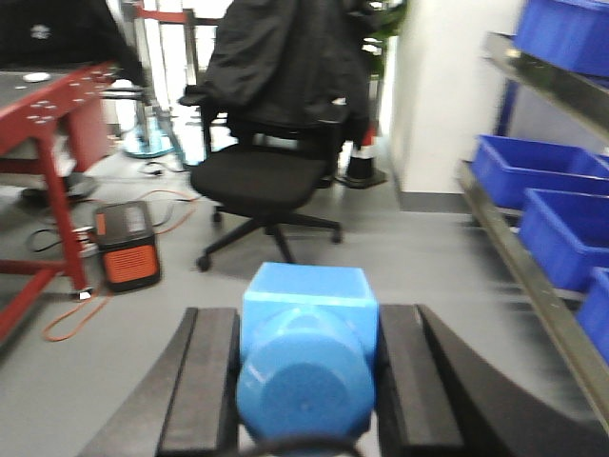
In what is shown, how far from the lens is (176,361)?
0.09 meters

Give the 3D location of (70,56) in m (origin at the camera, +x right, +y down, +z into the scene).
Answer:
(-0.853, -0.579, 1.766)

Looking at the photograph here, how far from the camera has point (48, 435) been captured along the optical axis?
4.280 feet

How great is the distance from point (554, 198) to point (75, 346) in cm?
162.7

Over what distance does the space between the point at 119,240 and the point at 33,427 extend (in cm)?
62.8

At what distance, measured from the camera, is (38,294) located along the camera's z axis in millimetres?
1639

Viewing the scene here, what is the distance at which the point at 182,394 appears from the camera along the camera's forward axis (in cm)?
8.2

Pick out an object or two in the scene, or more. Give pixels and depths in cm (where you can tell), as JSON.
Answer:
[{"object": "floor", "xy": [428, 287], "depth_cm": 184.2}, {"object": "bins", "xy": [533, 167]}, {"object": "conveyor", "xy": [67, 114], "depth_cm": 162.2}, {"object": "steel shelf", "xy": [504, 248], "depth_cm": 156.3}, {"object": "block", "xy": [306, 382], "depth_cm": 9.0}]

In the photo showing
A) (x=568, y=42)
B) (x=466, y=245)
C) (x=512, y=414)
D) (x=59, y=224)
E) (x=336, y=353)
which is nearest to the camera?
(x=512, y=414)

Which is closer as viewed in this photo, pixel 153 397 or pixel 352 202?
pixel 153 397

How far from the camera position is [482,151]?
185.3 cm

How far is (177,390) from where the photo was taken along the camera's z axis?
8.3cm

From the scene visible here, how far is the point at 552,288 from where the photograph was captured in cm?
130.3

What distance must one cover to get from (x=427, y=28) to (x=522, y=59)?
0.50 metres

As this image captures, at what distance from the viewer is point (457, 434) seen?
0.08 meters

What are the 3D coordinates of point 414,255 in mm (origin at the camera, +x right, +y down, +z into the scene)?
(482, 183, 2015)

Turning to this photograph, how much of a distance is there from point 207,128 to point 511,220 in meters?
1.21

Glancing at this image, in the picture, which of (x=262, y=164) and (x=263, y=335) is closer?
(x=263, y=335)
